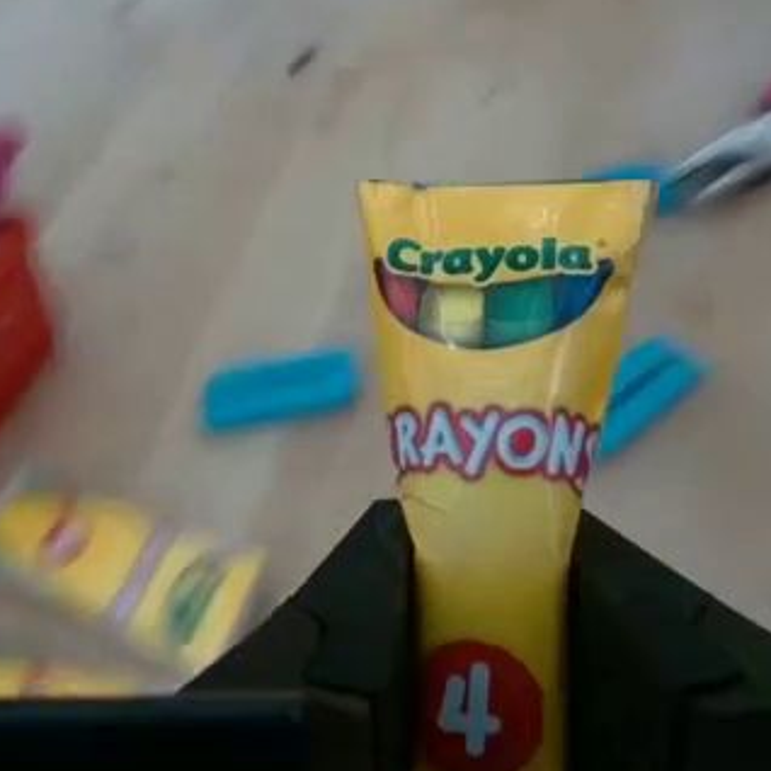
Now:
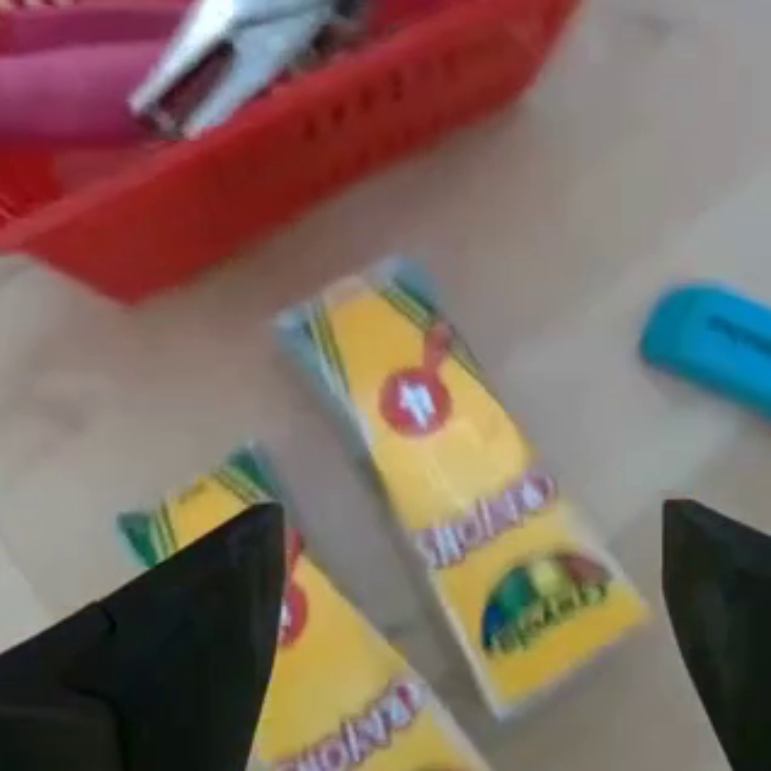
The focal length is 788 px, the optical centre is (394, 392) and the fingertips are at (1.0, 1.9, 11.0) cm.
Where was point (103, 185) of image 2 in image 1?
out of view
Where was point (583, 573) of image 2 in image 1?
[213, 562]
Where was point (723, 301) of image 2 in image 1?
[227, 377]
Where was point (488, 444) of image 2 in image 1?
[125, 531]
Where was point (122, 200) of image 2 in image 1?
out of view
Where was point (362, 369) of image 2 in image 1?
[23, 546]
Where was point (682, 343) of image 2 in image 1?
[215, 413]
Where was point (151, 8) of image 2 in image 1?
out of view
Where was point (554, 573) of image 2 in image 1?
[199, 573]
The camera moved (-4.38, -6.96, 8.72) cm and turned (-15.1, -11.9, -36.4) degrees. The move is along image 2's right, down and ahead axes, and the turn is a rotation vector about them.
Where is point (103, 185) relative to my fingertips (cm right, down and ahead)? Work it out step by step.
In image 1: out of view, so can't triangulate
Depth ≈ 14.1 cm
Right of the camera = (x − centre x) × depth ÷ focal length = (103 − 394) × 14.1 ÷ 788 = -5.2 cm
Down from the camera = (y − centre y) × depth ÷ focal length = (185 − 392) × 14.1 ÷ 788 = -3.7 cm
From the fingertips = (right, down, depth) − fingertips = (-5.2, -3.7, 14.1) − (1.0, 1.9, 11.0) = (-6.2, -5.6, 3.1) cm
Between the fingers? no
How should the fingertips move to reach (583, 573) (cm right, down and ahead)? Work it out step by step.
In image 1: (213, 562)
Lens distortion: small
Without the rotation = (213, 562) rotated by (15.1, 11.9, 36.4) degrees = (371, 277)
Parallax in y = 277 − 573 = -296 px
Pixels from centre = 277 − 392 = -115 px
Depth = (focal length × move down − pixels from centre × move ahead) ÷ parallax = (788 × (-6.96) − (-115) × 8.72) ÷ (-296) = (-5484.48 − (-1002.8)) ÷ (-296) = -4481.68 ÷ (-296) = 15.1 cm
Right of the camera = (x − centre x) × depth ÷ focal length = (583 − 394) × 15.1 ÷ 788 = 3.6 cm
Down from the camera = (y − centre y) × depth ÷ focal length = (573 − 392) × 15.1 ÷ 788 = 3.5 cm
From the fingertips = (right, down, depth) − fingertips = (3.6, 3.5, 15.1) − (1.0, 1.9, 11.0) = (2.6, 1.6, 4.1) cm
Between the fingers? no
